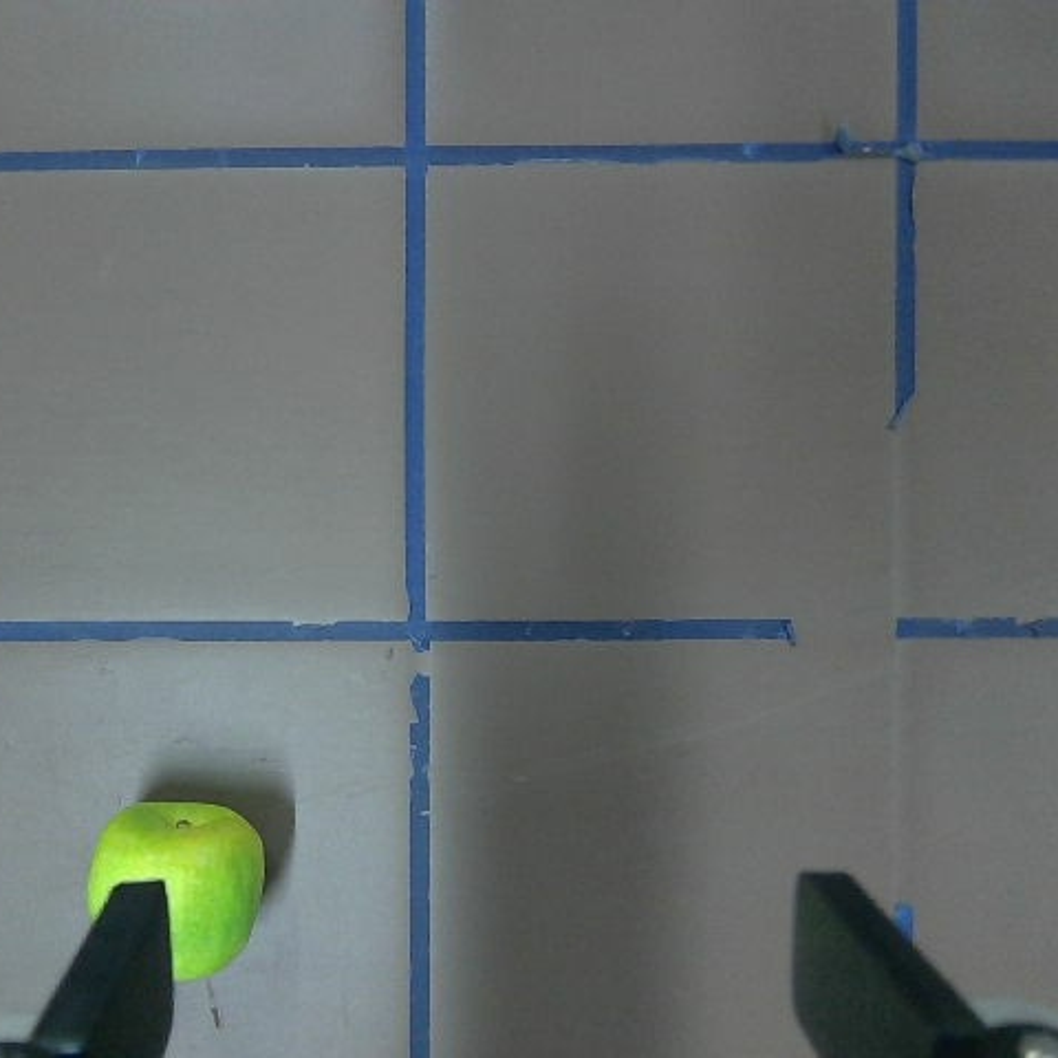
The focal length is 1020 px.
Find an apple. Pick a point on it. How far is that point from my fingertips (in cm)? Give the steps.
Where the fingertips would meet: at (475, 899), depth ≈ 16.0 cm
Apple: at (192, 847), depth ≈ 45.3 cm
Ahead = object depth - fingertip depth = 45.3 - 16.0 = 29.3 cm
Right of the fingertips ≈ -10.2 cm
Down from the fingertips ≈ 8.2 cm
Total distance = sqrt(ahead^2 + right^2 + down^2) = sqrt(29.3^2 + (-10.2)^2 + 8.2^2) = 32.1 cm
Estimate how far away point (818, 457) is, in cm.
50.5
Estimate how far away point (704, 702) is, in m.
0.505
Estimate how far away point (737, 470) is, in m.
0.506
